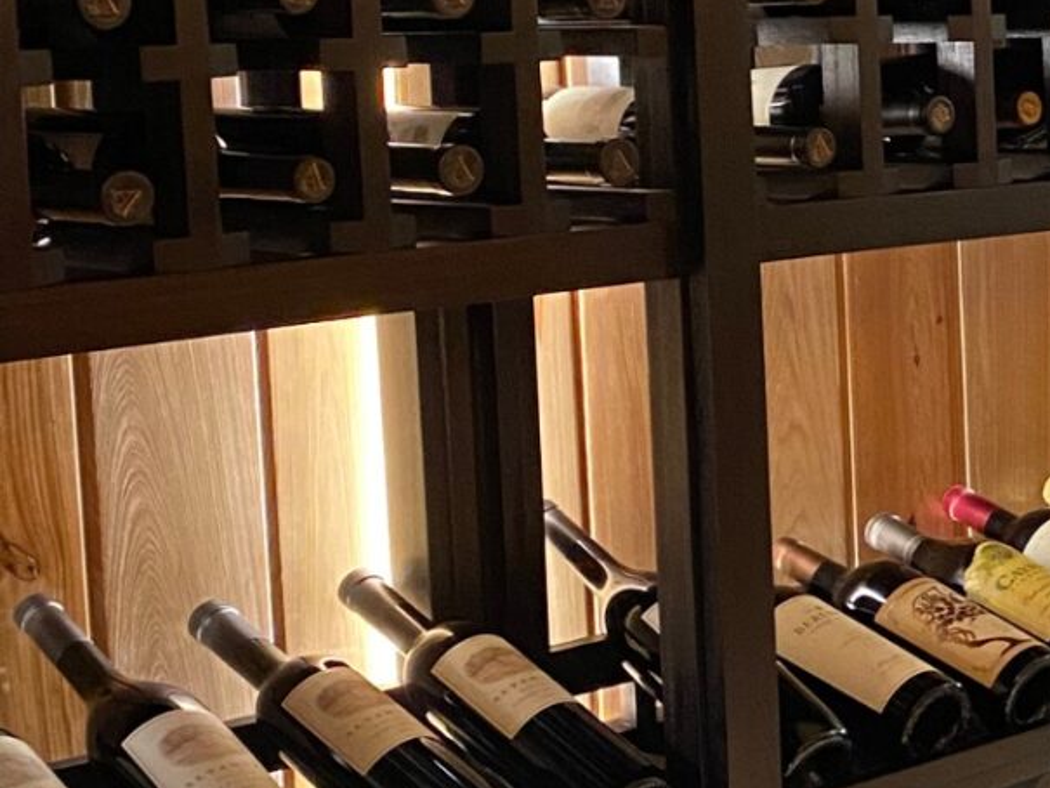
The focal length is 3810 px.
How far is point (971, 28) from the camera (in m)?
2.435
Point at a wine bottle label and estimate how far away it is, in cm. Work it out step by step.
Pixel: (842, 651)
Edge pixels: (778, 617), (905, 684)
Size in pixels = √((905 − 778)² + (684 − 617)²) = 144 px
Physical size ≈ 9.4 cm
Depth = focal length × physical size / size in pixels = 3810 × 9.4 / 144 = 248.7 cm
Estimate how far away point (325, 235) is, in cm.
215.1
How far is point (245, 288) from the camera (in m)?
2.111
